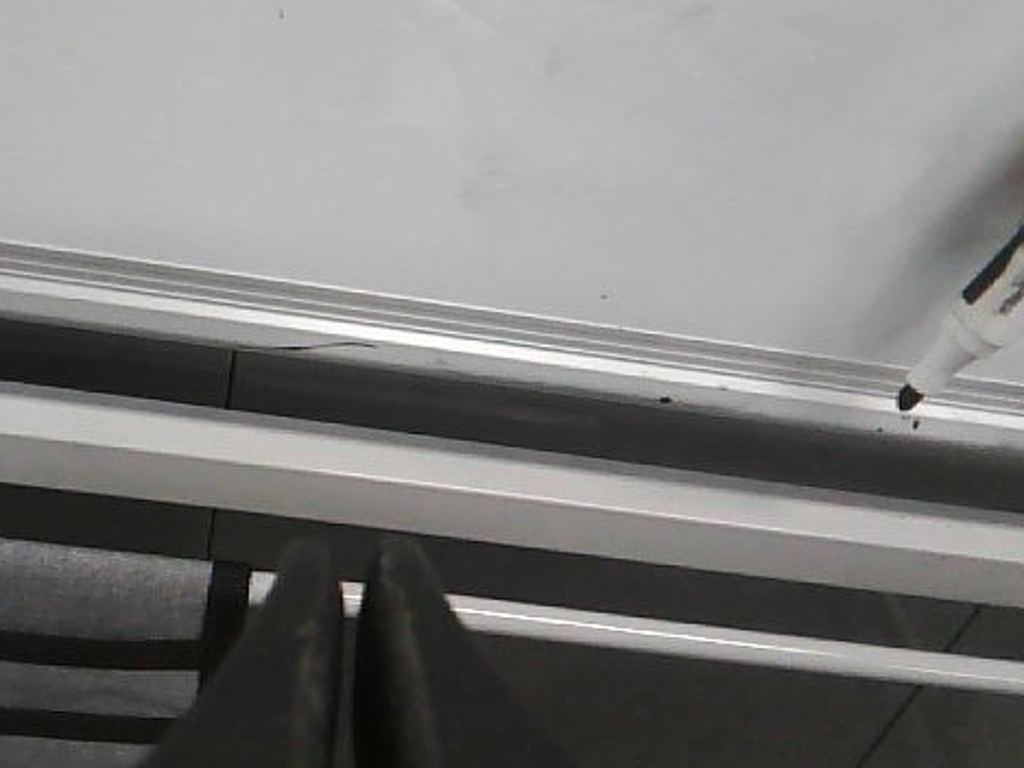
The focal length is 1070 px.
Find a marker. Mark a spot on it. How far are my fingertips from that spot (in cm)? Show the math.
Where the fingertips would meet: at (353, 617), depth: about 11.6 cm
Marker: at (1007, 295), depth: about 23.6 cm
Forward = object depth - fingertip depth = 23.6 - 11.6 = 12.0 cm
Right of the fingertips: about 14.1 cm
Down from the fingertips: about -3.7 cm
Total distance = sqrt(forward^2 + right^2 + down^2) = sqrt(12.0^2 + 14.1^2 + (-3.7)^2) = 18.9 cm
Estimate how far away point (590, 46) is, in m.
0.25
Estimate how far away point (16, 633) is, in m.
0.31
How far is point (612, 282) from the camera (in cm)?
28.8
